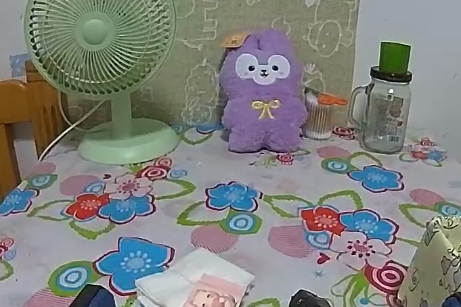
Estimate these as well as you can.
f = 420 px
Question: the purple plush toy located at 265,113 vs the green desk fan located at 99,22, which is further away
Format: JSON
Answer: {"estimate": "purple plush toy"}

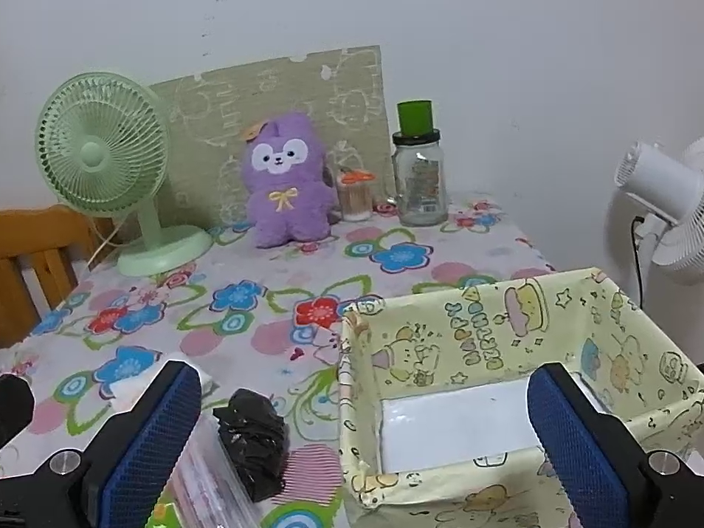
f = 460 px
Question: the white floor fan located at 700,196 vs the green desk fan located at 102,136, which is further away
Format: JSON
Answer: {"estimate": "white floor fan"}

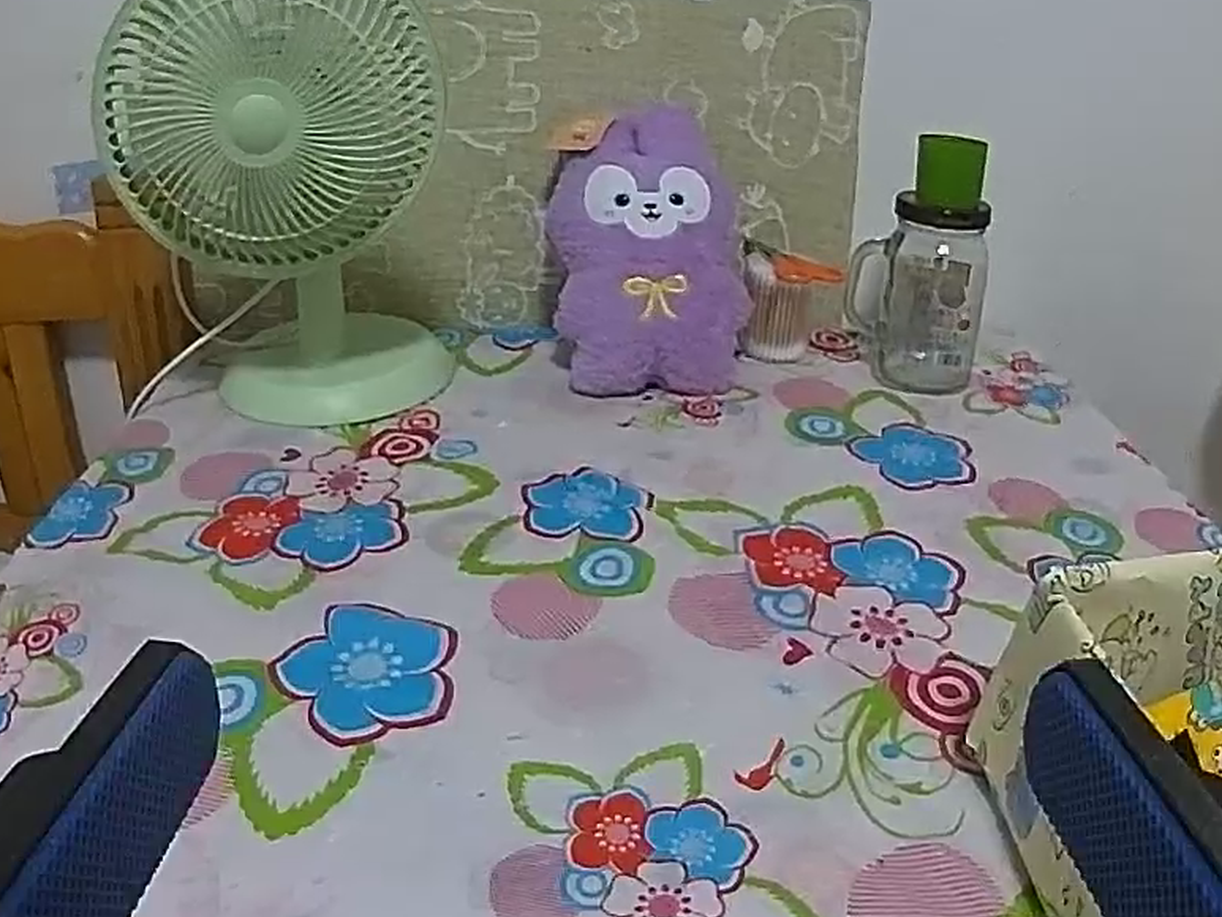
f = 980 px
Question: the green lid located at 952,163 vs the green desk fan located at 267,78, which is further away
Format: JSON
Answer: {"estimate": "green lid"}

